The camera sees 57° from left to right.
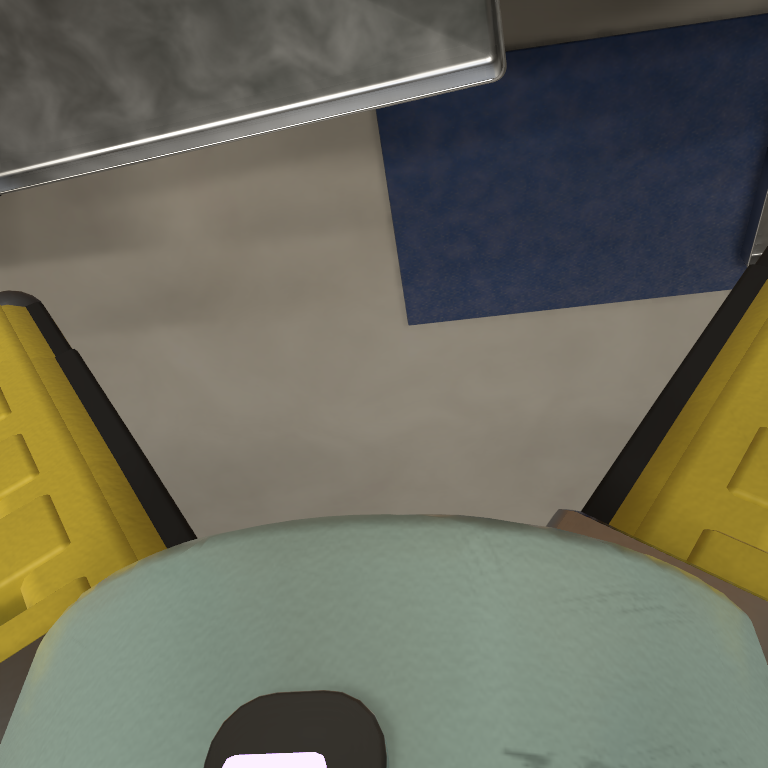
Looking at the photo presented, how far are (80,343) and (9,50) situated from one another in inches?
54.24

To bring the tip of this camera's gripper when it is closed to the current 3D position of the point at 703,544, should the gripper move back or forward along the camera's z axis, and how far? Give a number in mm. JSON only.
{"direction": "back", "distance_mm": 58}

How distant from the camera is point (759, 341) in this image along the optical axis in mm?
77

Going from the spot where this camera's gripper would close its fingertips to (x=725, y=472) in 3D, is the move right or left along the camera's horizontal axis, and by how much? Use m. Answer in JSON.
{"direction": "right", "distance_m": 0.028}

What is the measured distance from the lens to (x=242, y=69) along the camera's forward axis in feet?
2.030

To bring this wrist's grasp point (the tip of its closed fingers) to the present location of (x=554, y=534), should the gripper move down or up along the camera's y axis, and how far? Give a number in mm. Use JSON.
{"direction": "down", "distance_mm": 21}

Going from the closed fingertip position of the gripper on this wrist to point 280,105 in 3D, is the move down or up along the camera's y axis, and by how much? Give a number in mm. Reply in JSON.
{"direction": "up", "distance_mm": 239}

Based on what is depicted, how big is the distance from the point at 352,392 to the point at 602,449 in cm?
80.8

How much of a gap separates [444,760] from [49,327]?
93mm

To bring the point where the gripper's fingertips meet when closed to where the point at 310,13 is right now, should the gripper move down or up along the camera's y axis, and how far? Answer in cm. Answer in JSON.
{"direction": "up", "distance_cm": 29.3}

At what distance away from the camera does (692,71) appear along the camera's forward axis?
4.539 ft

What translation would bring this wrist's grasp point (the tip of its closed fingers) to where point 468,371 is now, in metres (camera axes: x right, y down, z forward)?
(0.229, -0.023, 1.850)

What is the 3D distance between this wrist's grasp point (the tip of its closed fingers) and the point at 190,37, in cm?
58.2

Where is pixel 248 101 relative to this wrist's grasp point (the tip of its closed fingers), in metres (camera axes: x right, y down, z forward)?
(-0.125, -0.241, 0.521)

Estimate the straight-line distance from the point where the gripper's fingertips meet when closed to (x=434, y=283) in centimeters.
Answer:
164.2

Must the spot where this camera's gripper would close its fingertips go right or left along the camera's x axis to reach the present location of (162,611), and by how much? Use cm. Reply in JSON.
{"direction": "left", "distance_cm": 1.8}

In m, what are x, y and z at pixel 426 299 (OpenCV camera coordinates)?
(0.106, -0.210, 1.773)

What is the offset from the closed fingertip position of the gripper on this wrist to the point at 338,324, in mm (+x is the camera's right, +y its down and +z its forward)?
(-121, -142, 1727)

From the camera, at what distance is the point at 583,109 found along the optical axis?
143.5cm

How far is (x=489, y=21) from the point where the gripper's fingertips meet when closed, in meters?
0.562
